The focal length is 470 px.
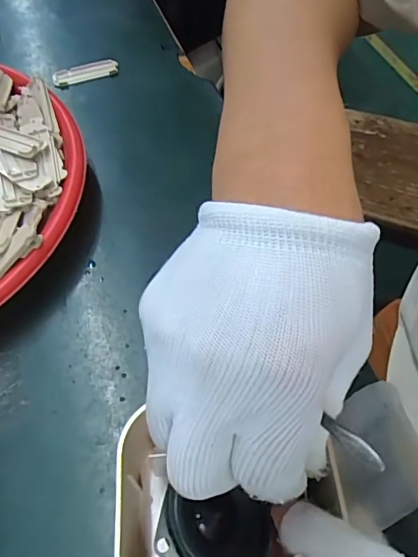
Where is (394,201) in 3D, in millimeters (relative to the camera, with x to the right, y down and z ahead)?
(256, -107, 649)

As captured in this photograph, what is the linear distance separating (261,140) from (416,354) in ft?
0.835

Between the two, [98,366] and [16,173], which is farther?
[16,173]

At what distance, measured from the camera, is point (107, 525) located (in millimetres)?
236

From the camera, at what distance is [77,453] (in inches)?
10.01

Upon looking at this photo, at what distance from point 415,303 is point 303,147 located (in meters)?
0.257

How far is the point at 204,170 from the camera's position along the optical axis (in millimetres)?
376

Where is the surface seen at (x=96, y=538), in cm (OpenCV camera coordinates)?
(-5.5, 12.6, 23.4)

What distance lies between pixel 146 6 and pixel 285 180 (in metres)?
0.420

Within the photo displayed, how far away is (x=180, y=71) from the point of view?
43.6cm

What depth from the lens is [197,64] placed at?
0.921m

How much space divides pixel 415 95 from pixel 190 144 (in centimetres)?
129.9

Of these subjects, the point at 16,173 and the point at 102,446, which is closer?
the point at 102,446

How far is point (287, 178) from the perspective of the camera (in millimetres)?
174

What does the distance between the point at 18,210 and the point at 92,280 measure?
0.213 ft

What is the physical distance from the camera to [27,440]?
25.7 cm

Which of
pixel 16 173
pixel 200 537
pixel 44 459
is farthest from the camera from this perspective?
pixel 16 173

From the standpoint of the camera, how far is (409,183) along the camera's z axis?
66.6 centimetres

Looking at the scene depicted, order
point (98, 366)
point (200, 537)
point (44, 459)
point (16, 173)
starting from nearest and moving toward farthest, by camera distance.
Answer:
point (200, 537) → point (44, 459) → point (98, 366) → point (16, 173)

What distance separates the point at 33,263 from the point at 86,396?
0.085m

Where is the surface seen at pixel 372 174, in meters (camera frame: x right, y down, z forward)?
(0.237, -0.152, 0.682)

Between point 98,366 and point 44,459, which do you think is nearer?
point 44,459

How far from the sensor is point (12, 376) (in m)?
0.276
